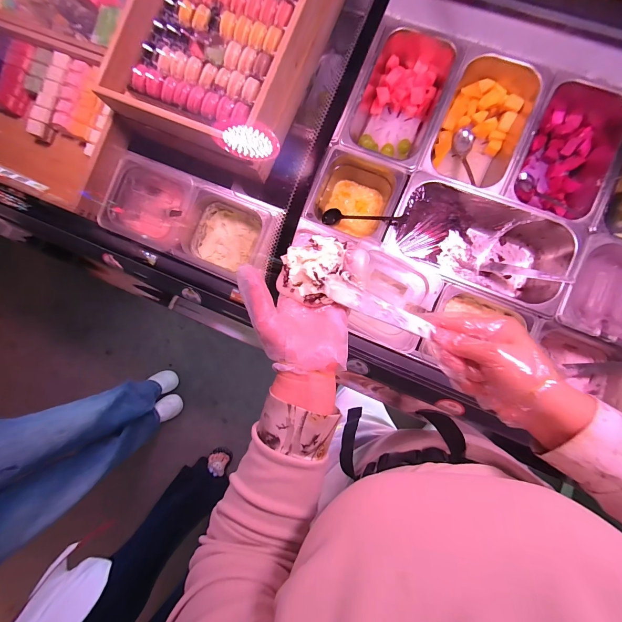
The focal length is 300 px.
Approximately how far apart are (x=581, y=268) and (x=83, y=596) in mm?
1194

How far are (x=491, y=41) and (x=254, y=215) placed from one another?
1.829 feet

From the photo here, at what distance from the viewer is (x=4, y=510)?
2.285 feet

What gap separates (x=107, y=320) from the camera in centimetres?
142.4

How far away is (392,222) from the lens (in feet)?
1.861

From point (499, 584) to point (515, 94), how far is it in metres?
0.770

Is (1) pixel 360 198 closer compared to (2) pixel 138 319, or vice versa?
(1) pixel 360 198

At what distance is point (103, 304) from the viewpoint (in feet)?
4.669

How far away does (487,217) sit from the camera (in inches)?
22.03

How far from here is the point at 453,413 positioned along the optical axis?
0.532m

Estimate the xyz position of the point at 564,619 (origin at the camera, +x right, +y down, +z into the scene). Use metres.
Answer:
(0.144, 0.175, 0.168)

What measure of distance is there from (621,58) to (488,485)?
2.424 feet

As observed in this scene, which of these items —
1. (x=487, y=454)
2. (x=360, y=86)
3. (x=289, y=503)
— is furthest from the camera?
(x=360, y=86)

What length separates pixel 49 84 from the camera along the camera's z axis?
24.45 inches

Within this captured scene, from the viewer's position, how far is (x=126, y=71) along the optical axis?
1.778 feet

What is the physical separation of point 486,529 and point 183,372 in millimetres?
1462

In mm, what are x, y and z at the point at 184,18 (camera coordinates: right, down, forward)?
(-220, -510, 516)

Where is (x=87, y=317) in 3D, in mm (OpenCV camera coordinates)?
(-1062, 29, 1408)

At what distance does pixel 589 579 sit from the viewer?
18.3 cm

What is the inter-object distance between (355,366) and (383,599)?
0.363 metres

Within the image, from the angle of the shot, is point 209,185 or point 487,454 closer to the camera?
point 487,454

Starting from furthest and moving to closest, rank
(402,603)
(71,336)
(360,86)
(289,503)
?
1. (71,336)
2. (360,86)
3. (289,503)
4. (402,603)

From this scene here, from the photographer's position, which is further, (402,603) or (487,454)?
(487,454)
